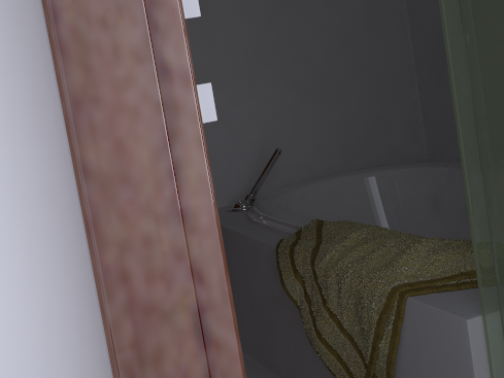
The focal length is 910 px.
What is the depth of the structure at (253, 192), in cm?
332.7
